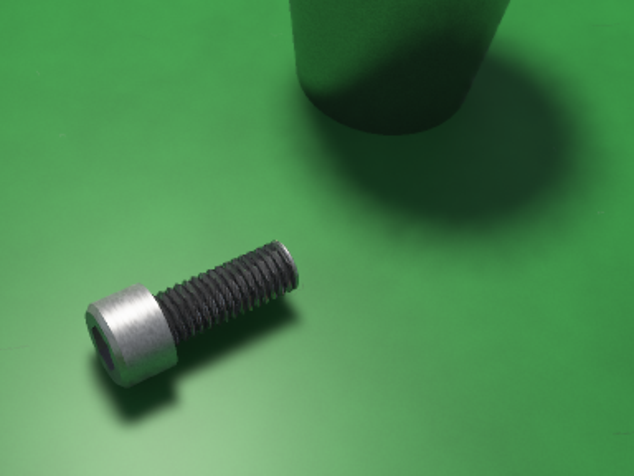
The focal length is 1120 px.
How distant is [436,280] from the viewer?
34.2 centimetres

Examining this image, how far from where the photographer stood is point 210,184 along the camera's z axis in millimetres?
360

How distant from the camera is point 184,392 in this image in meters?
0.313

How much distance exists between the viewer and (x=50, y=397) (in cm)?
30.9

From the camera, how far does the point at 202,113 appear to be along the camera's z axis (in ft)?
1.242

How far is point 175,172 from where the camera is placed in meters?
0.361

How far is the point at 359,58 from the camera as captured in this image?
34.8 centimetres

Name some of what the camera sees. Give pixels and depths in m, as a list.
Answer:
- bolt [182,311]: 0.307 m

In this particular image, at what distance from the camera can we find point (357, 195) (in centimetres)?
36.1
